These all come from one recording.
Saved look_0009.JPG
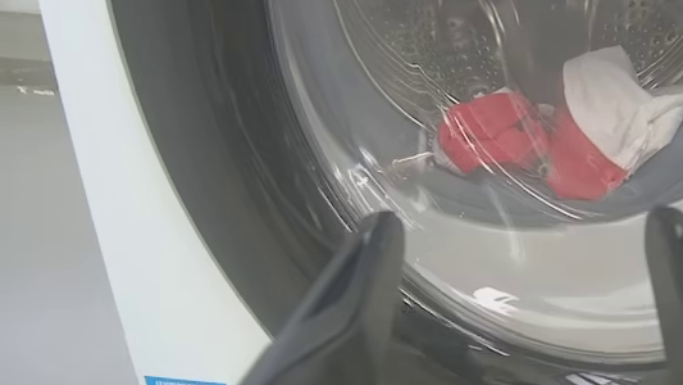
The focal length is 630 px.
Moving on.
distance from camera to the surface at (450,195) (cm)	44.2
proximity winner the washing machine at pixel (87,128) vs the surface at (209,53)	surface at (209,53)
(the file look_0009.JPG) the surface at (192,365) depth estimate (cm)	55.5
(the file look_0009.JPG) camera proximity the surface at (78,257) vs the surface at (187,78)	surface at (187,78)
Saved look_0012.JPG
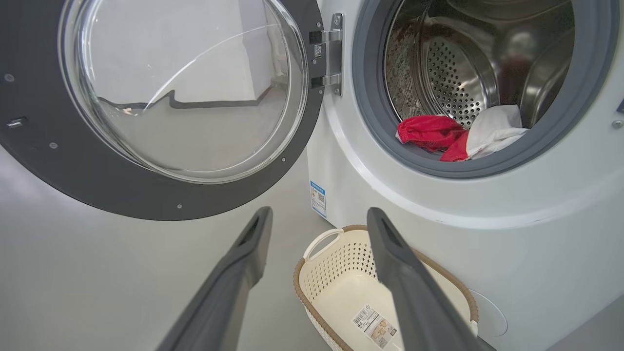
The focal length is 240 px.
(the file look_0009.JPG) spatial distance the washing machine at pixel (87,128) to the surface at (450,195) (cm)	23.4
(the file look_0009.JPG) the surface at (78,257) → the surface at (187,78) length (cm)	66.4
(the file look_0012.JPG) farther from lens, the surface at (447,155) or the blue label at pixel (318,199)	blue label at pixel (318,199)
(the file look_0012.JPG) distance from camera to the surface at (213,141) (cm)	40.7
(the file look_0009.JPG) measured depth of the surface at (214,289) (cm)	50.2
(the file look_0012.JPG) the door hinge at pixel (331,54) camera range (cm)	43.9
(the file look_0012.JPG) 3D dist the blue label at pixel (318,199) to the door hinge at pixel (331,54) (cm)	38.5
